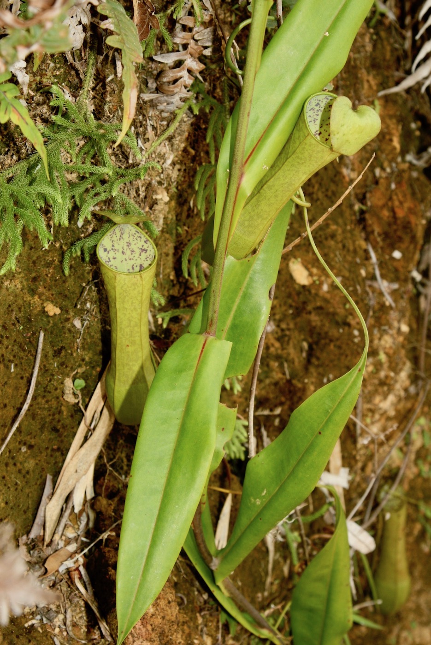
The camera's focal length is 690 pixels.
Q1. For my lab report, what is the width of the thin stick at (253, 387)? I need it in cm. Leave out the unit.
A1. 0.4

Q2. Edge to edge, how wide is the lance-shaped leaf at (290, 466)? I need it in cm. Leave out the unit.
A2. 3.9

Q3. What is the maximum extent of the lance-shaped leaf at (290, 466)? I need it in cm. Leave out the unit.
A3. 17.7

Q4. Tell me the actual length of the thin stick at (253, 387). I need it in cm. Leave out the unit.
A4. 12.5

Q5. I'd like the real length of the dry grass blade at (80, 457), please. I need it in cm. Leave out the unit.
A5. 12.7

Q6. How long is the dry twig at (329, 210) from one end to the other? I need it in cm. Leave out the unit.
A6. 9.3

Q7. How far from the camera would you say the thin stick at (253, 387) is? I need it in cm. Leave out the unit.
A7. 48.4

